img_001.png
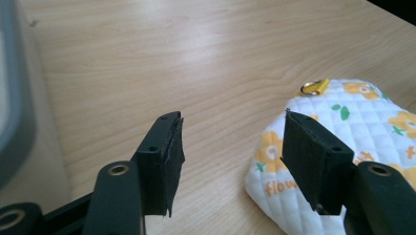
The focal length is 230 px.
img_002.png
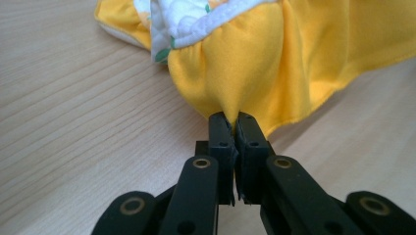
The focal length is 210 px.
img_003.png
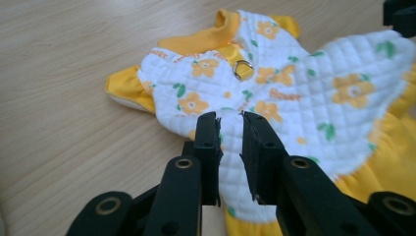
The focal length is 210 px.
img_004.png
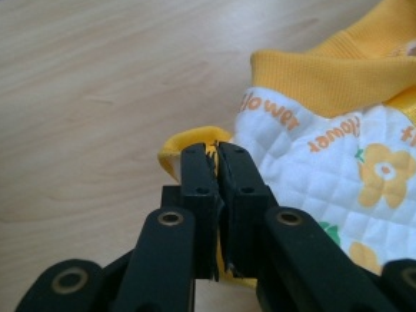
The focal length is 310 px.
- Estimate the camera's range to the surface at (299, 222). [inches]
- 2.8 in
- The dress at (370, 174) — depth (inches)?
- 5.5 in
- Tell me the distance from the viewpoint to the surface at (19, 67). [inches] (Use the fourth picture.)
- 9.0 in
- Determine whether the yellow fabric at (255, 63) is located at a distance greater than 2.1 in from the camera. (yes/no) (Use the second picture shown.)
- yes
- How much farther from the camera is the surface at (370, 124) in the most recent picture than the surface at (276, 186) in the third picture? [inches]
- 2.5 in
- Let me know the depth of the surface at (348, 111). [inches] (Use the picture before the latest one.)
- 6.8 in
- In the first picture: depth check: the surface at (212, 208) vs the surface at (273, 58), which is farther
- the surface at (273, 58)
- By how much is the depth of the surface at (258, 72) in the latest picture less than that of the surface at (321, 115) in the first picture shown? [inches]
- 1.7 in
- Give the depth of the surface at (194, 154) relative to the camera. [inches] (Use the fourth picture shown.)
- 3.8 in
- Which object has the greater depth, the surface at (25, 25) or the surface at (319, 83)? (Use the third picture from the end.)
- the surface at (25, 25)
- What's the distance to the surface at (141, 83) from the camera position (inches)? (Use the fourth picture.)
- 8.5 in
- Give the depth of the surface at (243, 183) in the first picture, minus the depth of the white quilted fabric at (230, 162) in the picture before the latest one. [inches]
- 1.5 in
